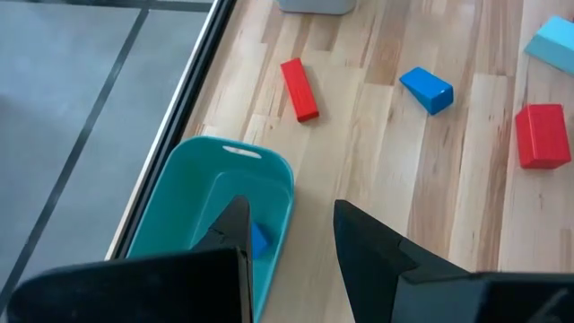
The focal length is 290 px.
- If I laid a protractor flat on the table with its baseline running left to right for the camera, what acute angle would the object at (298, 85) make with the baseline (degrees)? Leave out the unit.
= 76
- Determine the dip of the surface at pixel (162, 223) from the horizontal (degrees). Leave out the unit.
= 81
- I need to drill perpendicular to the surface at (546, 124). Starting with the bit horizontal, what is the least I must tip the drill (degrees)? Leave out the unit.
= 90
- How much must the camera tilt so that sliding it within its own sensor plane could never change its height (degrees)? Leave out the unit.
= 24
